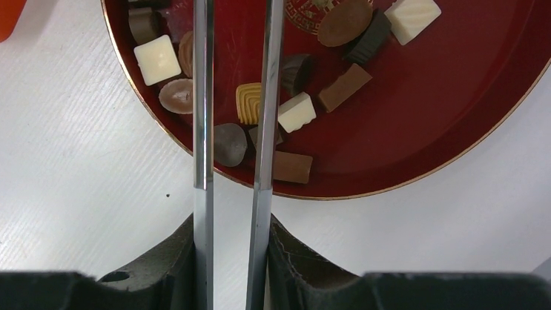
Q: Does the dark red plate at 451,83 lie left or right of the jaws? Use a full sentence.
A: Relative to my fingers, the dark red plate at 451,83 is on my right.
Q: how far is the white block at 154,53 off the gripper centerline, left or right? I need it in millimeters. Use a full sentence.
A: The sideways correction needed to align the end effector with the white block at 154,53 is 54 mm left.
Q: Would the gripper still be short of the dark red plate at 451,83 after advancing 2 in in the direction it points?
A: Yes
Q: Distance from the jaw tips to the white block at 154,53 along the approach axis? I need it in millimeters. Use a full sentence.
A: Moving straight along its axis, the tool tip reaches the level of the white block at 154,53 after 125 mm.
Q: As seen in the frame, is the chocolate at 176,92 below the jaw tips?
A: No.
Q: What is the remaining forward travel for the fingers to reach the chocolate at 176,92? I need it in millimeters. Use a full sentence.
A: The forward offset of the chocolate at 176,92 from the gripper's fingertips along the gripper's axis is 110 mm.
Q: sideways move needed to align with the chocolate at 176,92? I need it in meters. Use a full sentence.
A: I need to move sideways to line up with the chocolate at 176,92, and the move is 0.040 m left.
